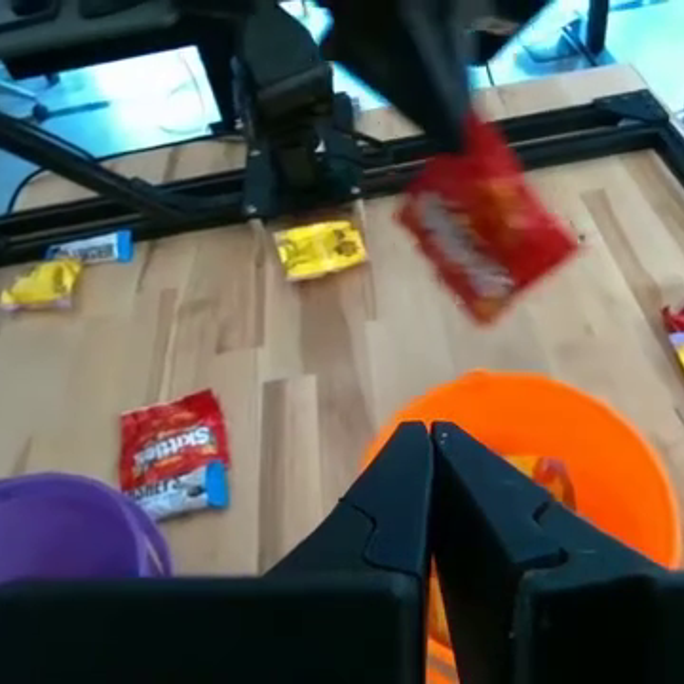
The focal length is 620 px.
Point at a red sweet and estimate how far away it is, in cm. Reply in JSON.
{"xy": [493, 240], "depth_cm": 25.5}
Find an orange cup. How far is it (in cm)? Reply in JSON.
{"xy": [531, 417], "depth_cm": 33.6}
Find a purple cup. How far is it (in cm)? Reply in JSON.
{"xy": [50, 525], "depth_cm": 34.9}
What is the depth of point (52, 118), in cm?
280.1
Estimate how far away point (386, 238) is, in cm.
59.6
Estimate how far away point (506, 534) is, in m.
0.066
